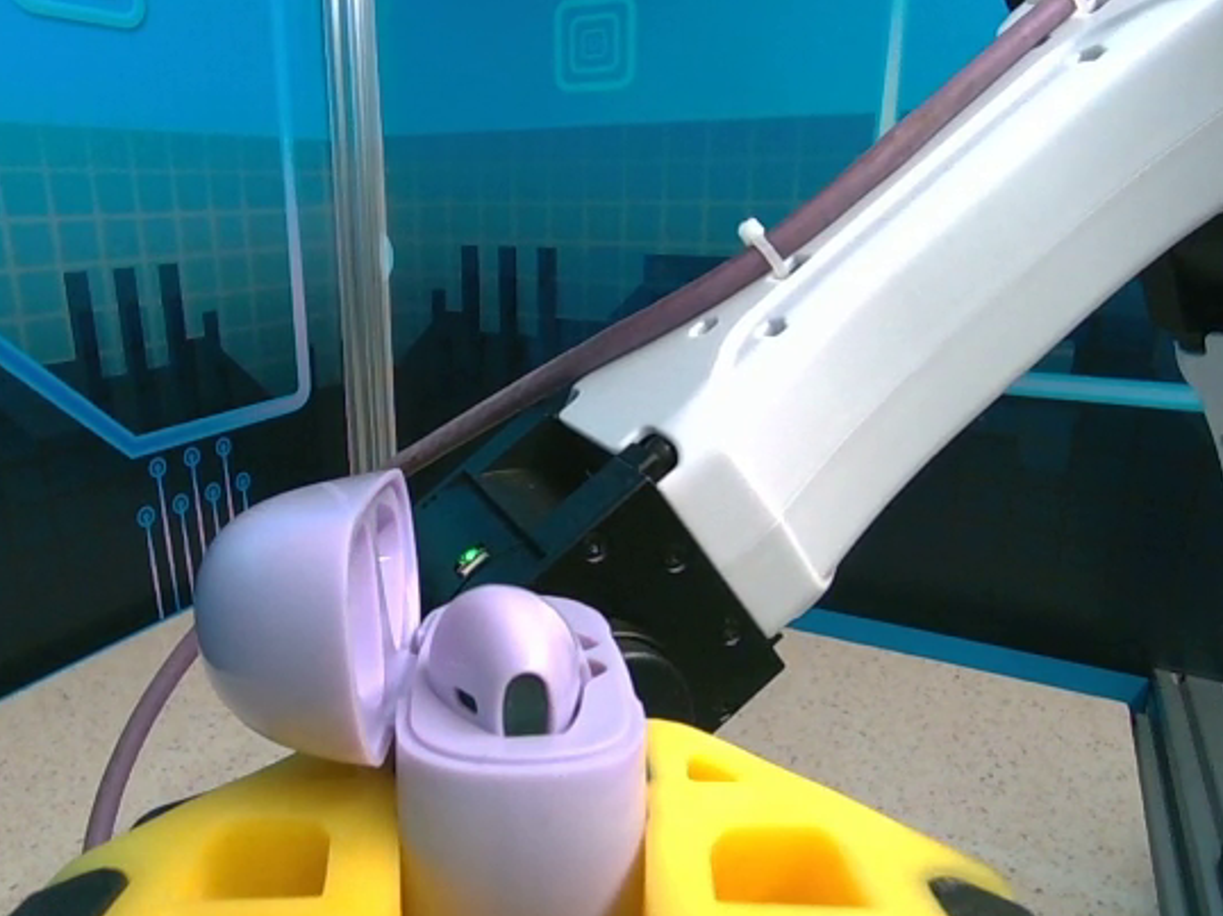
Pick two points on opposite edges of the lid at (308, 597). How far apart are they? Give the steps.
Physical size ≈ 2.2 cm
Opposite edges: (308, 487), (308, 753)
Apparent size = 753 − 487 = 266 px
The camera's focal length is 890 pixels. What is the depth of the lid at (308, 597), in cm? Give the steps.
Distance = focal length × physical size ÷ apparent size = 890 × 2.2 ÷ 266 = 7.4 cm
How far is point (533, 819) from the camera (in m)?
0.062
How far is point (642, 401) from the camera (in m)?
0.188
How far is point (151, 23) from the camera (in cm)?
70.1
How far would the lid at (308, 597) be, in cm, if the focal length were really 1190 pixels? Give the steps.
Distance = focal length × physical size ÷ apparent size = 1190 × 2.2 ÷ 266 = 9.8 cm
